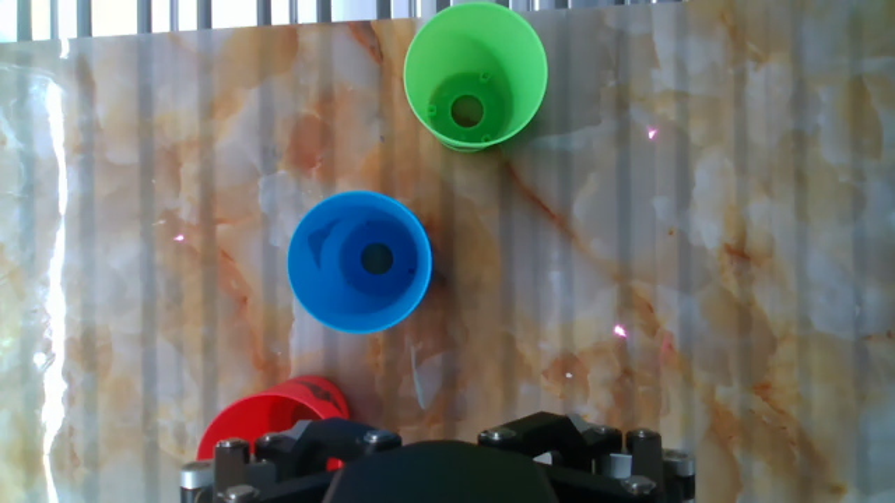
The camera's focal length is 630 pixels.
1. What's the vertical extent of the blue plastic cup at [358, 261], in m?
It's 0.083 m tall.
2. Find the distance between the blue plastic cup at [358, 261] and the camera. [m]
About 0.413 m from the camera.
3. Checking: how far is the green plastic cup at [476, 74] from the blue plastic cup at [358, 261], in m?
0.145 m or so.
